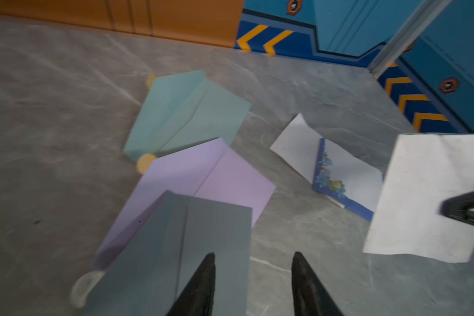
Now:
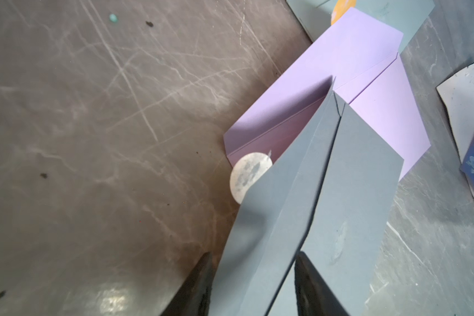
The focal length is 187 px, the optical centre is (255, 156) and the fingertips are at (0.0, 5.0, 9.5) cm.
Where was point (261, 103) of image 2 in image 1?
[117, 226]
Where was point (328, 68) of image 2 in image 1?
[164, 186]
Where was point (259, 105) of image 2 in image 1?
[116, 228]
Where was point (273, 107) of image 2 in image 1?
[131, 224]
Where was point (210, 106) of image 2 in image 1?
[84, 248]
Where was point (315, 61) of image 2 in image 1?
[151, 185]
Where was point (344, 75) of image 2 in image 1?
[181, 182]
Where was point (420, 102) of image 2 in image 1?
[259, 163]
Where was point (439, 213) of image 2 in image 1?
[303, 228]
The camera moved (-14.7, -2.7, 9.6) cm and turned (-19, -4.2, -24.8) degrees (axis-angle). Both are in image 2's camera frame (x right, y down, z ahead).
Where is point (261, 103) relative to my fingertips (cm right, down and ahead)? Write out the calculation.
In image 1: (117, 226)
Lens distortion: small
Corrected for the turn = (117, 226) rotated by (19, 4.2, 24.8) degrees = (136, 105)
Shift in x = 136 - 261 = -125 px
Pixels from centre = 136 - 255 = -119 px
Depth = (focal length * move right - pixels from centre * move ahead) / shift = (187 * (-14.7) - (-119) * 9.6) / (-125) = (-2748.9 - (-1142.4)) / (-125) = -1606.5 / (-125) = 12.9 cm
Right of the camera: about 0.4 cm
Down from the camera: about -3.5 cm
Offset = (right, down, depth) - fingertips = (0.4, -3.5, 12.9) - (0.0, 5.0, 9.5) = (0.4, -8.5, 3.4) cm
Would closing now pinch that exact spot? no
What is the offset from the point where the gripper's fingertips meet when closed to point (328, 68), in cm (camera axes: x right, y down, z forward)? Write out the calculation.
In image 1: (164, 186)
Lens distortion: small
Corrected for the turn = (164, 186) rotated by (19, 4.2, 24.8) degrees = (186, 87)
Shift in x = 186 - 328 = -142 px
Pixels from centre = 186 - 255 = -69 px
Depth = (focal length * move right - pixels from centre * move ahead) / shift = (187 * (-14.7) - (-69) * 9.6) / (-142) = (-2748.9 - (-662.4)) / (-142) = -2086.5 / (-142) = 14.7 cm
Right of the camera: about 5.8 cm
Down from the camera: about -6.5 cm
Offset = (right, down, depth) - fingertips = (5.8, -6.5, 14.7) - (0.0, 5.0, 9.5) = (5.8, -11.5, 5.2) cm
Would closing now pinch that exact spot? no
